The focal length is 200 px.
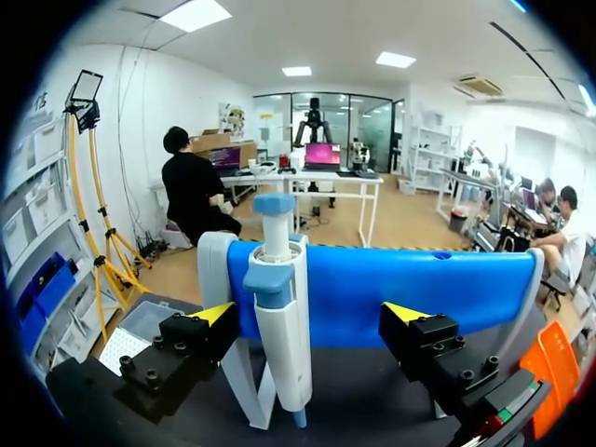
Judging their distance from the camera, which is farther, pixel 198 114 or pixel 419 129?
pixel 419 129

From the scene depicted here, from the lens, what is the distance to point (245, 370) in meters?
0.130

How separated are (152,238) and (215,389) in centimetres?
250.8

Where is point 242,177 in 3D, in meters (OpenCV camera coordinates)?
(-0.539, -0.463, 1.530)

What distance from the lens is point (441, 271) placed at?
0.098 metres

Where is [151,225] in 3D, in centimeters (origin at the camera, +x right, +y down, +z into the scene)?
(-195.6, -9.4, 190.5)

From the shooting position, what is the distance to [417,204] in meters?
3.108

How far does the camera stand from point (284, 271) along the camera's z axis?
76mm

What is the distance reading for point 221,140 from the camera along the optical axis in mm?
2938

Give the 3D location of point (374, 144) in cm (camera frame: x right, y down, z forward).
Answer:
(188.0, -248.9, 494.9)

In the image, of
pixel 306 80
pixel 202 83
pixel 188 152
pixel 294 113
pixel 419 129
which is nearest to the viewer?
pixel 188 152

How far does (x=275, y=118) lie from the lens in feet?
15.658

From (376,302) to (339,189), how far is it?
359.3 cm

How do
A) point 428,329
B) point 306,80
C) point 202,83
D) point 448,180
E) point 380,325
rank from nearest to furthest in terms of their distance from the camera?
point 428,329 < point 380,325 < point 202,83 < point 448,180 < point 306,80

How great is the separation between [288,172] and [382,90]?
15.438 ft

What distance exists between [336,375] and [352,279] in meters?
0.260

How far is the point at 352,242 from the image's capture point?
2058 millimetres

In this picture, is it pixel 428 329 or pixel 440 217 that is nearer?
pixel 428 329

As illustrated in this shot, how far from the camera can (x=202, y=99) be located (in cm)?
247.7

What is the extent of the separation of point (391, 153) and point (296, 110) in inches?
114.06

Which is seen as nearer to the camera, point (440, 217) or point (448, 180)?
point (440, 217)

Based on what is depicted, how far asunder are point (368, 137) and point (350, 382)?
18.744 ft

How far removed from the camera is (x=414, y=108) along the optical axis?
3227 mm
